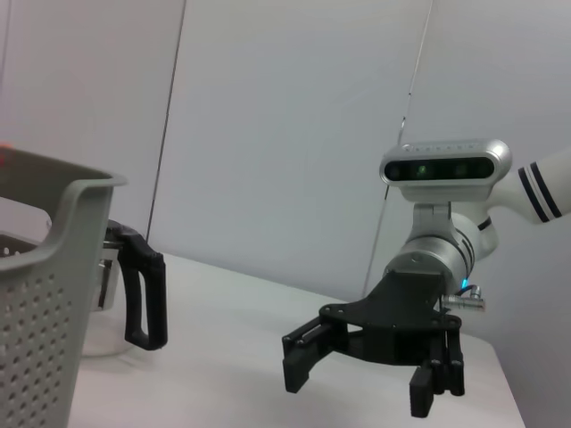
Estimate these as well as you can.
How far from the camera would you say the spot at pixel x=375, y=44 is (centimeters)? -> 84.3
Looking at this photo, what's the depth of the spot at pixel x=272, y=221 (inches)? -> 36.0
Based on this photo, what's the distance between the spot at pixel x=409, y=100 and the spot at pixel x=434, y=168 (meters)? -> 0.447
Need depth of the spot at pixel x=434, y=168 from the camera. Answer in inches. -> 17.0
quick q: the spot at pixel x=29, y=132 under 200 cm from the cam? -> yes
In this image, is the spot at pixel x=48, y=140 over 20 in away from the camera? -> yes
